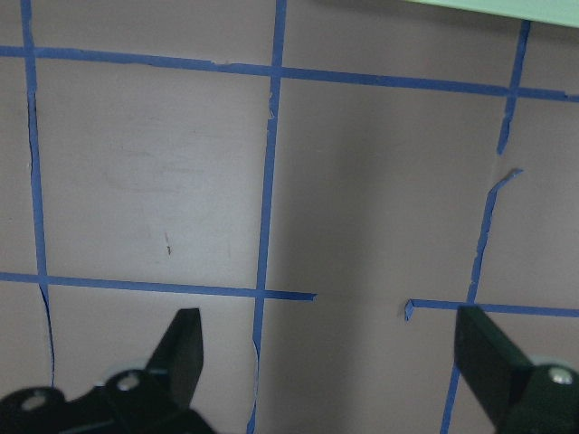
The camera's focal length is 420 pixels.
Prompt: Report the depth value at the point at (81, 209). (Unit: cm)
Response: 44.2

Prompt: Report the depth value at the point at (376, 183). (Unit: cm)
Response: 44.4

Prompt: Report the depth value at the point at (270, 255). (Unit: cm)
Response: 46.0

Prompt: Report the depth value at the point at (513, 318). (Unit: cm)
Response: 48.6

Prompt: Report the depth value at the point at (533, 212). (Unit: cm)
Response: 45.5

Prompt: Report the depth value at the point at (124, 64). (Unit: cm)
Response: 40.8

